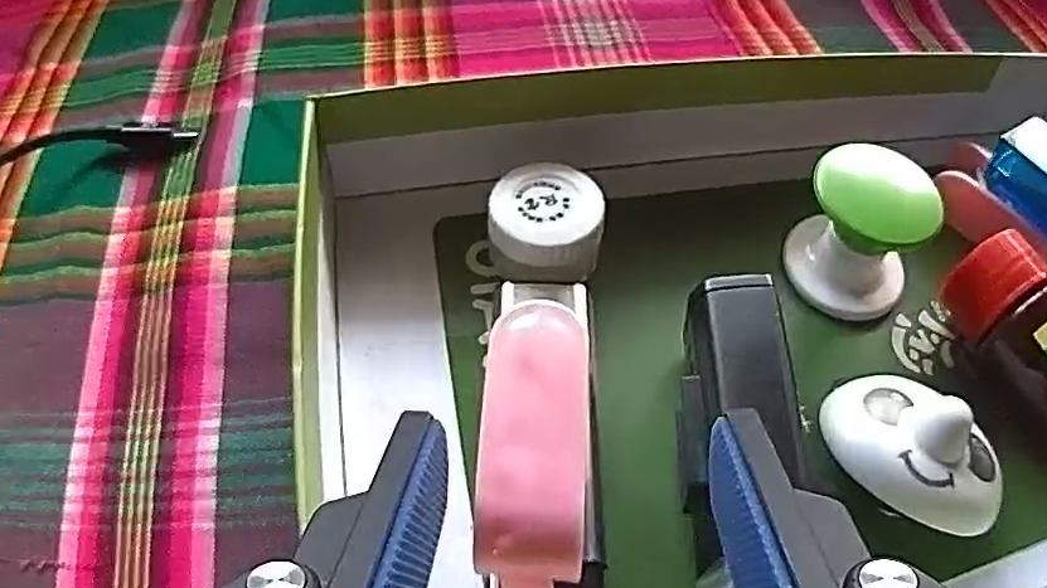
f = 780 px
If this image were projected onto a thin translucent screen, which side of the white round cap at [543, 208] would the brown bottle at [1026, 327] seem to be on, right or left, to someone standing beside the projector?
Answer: right
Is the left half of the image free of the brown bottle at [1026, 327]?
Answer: yes
